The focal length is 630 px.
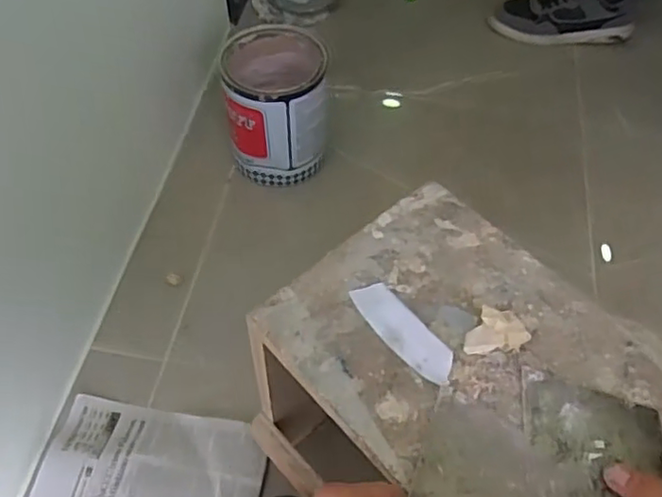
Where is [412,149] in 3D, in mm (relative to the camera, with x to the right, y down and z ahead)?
(139, -169, 1077)

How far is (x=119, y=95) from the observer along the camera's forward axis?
1.128 metres

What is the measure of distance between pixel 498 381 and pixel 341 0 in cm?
106.5

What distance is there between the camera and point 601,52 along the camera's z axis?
127.4cm

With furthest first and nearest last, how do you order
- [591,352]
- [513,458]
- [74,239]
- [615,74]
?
[615,74] > [74,239] > [591,352] > [513,458]

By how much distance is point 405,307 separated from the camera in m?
0.503

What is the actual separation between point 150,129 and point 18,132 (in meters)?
0.256

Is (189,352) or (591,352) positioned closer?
(591,352)

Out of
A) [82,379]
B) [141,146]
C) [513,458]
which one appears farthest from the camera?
[141,146]

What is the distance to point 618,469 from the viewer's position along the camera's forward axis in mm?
429

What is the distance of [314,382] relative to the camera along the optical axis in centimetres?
47.6

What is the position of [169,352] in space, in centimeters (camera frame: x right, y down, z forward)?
(-22.5, 14.5, 87.3)

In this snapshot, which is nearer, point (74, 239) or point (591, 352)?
point (591, 352)

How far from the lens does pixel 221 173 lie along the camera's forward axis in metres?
1.070

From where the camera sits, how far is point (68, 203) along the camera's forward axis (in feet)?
3.313

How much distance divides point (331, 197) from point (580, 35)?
640mm

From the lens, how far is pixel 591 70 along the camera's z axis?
128.4 cm

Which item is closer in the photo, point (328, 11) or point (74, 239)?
point (74, 239)

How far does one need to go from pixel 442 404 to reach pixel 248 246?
1.871 ft

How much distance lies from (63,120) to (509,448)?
0.892 m

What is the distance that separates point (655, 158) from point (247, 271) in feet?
2.516

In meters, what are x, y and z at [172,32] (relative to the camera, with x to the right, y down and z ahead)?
(-0.308, -0.418, 1.216)

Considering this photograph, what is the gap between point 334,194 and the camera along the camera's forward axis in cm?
104.2
